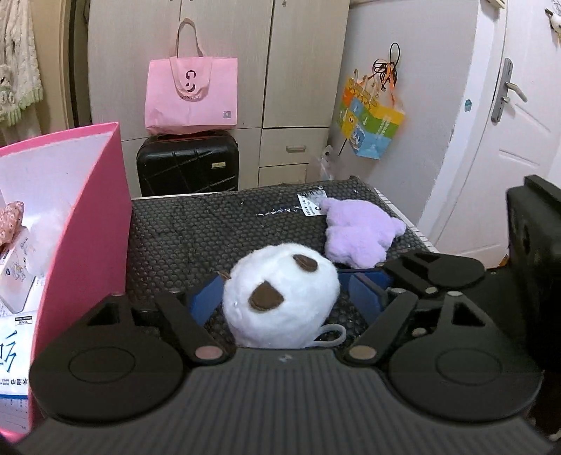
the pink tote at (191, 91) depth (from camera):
758 mm.
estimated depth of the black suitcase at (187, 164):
794 mm.
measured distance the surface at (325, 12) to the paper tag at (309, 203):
987 mm.
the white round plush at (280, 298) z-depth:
145 mm.
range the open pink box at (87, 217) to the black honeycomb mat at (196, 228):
154 mm.
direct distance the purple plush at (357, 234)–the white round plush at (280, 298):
120 mm.
